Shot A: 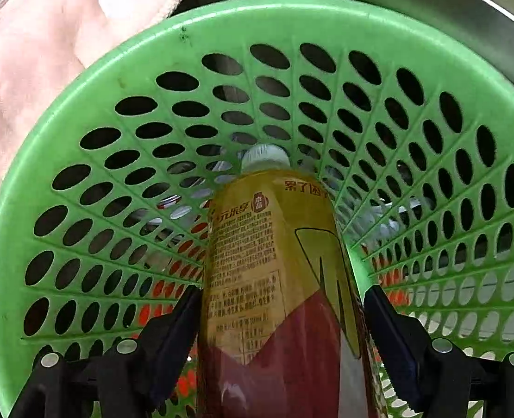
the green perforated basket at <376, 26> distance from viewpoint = 9.2 cm
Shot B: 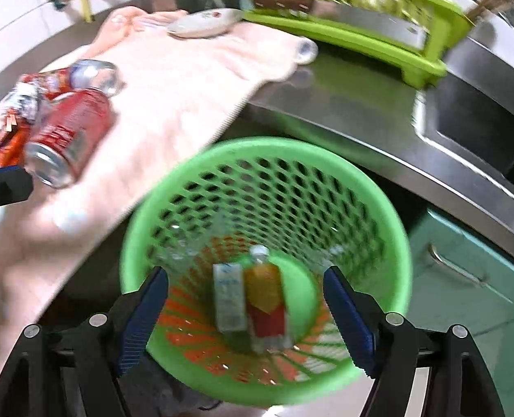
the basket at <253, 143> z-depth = 28.6 cm
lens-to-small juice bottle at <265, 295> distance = 35.7 cm
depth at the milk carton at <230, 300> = 35.4 cm
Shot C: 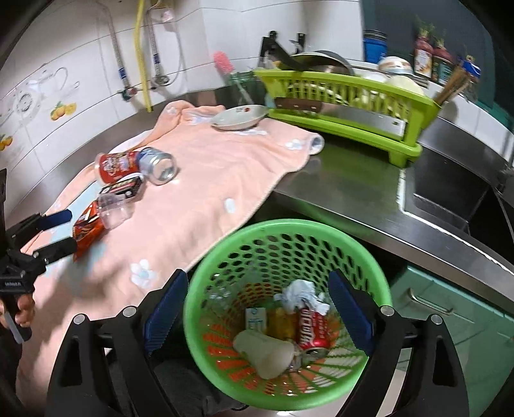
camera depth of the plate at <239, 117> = 58.2 cm
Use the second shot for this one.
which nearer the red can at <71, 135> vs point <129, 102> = the red can at <71, 135>
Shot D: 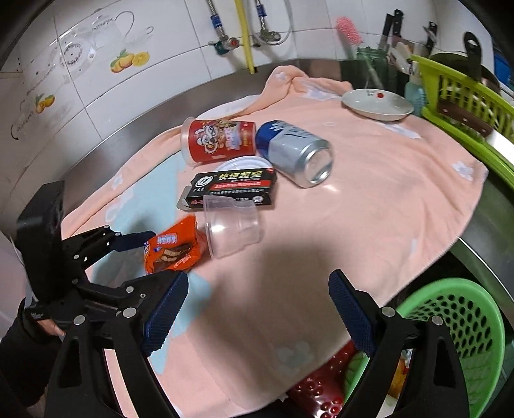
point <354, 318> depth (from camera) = 7.4 cm
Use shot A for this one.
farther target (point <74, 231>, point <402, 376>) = point <74, 231>
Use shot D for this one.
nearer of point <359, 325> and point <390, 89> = point <359, 325>
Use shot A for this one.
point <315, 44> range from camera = 10.9 cm
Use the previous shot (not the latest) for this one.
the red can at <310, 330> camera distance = 31.2 cm
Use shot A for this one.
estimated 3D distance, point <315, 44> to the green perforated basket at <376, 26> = 2.8 cm
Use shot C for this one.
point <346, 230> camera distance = 28.2 cm
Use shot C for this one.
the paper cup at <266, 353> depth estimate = 25.1 cm
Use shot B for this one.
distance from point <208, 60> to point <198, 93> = 9.6 cm
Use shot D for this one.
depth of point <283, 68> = 46.4 cm
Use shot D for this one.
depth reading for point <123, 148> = 38.7 cm
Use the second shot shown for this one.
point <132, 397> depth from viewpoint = 21.4 cm
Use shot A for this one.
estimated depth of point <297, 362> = 7.2 cm
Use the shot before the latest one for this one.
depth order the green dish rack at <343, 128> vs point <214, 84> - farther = point <214, 84>
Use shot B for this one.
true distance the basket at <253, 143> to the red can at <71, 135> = 19.9 cm
